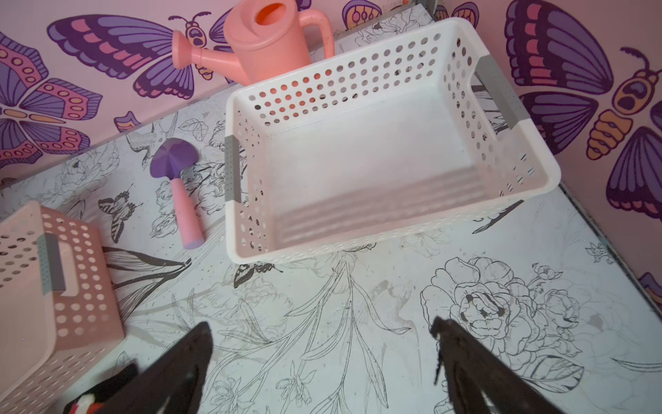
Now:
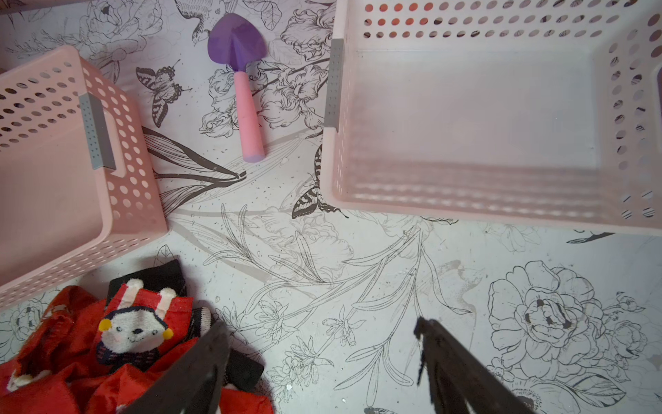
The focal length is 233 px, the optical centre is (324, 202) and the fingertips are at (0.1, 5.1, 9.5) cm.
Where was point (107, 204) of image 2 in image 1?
[52, 323]
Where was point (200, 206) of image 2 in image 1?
[153, 302]
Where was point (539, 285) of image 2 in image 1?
[463, 281]
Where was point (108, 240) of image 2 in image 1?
[55, 359]
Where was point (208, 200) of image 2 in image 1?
[160, 295]
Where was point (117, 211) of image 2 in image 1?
[65, 329]
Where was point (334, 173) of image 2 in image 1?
[240, 235]
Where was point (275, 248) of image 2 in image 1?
[222, 322]
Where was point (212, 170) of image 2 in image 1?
[162, 266]
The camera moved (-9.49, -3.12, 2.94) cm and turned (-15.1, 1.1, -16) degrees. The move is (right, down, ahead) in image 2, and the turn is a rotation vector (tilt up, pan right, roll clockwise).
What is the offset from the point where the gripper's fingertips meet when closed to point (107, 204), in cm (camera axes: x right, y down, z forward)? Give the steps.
Match in image 1: (52, 323)
Lens distortion: small
With the camera's turn undone = (52, 323) rotated by (15.1, -1.1, 16) degrees = (43, 181)
Shift in x = 43 - 107 = -64 px
Pixels from centre = 43 - 324 = -281 px
Depth = (focal length * move right - pixels from centre * move ahead) / shift = (233 * (-9.49) - (-281) * 2.94) / (-64) = (-2211.17 - (-826.14)) / (-64) = -1385.03 / (-64) = 21.6 cm
Right of the camera = (x - centre x) * depth / focal length = (107 - 324) * 21.6 / 233 = -20.1 cm
Down from the camera = (y - centre y) * depth / focal length = (204 - 202) * 21.6 / 233 = 0.2 cm
From the fingertips = (right, down, depth) - fingertips = (-20.1, 0.2, 21.6) - (0.1, 5.1, 9.5) = (-20.2, -4.9, 12.1) cm
Is that point where the fingertips would close? no
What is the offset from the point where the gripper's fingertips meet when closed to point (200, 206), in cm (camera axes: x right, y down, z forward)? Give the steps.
Match in image 1: (153, 302)
Lens distortion: small
With the camera's turn undone = (153, 302) rotated by (15.1, -1.1, 16) degrees = (142, 189)
Shift in x = 142 - 200 = -58 px
Pixels from centre = 142 - 324 = -182 px
Depth = (focal length * move right - pixels from centre * move ahead) / shift = (233 * (-9.49) - (-182) * 2.94) / (-58) = (-2211.17 - (-535.08)) / (-58) = -1676.09 / (-58) = 28.9 cm
Right of the camera = (x - centre x) * depth / focal length = (200 - 324) * 28.9 / 233 = -15.4 cm
Down from the camera = (y - centre y) * depth / focal length = (206 - 202) * 28.9 / 233 = 0.5 cm
From the fingertips = (right, down, depth) - fingertips = (-15.4, 0.5, 28.9) - (0.1, 5.1, 9.5) = (-15.5, -4.6, 19.4) cm
Is that point where the fingertips would close? no
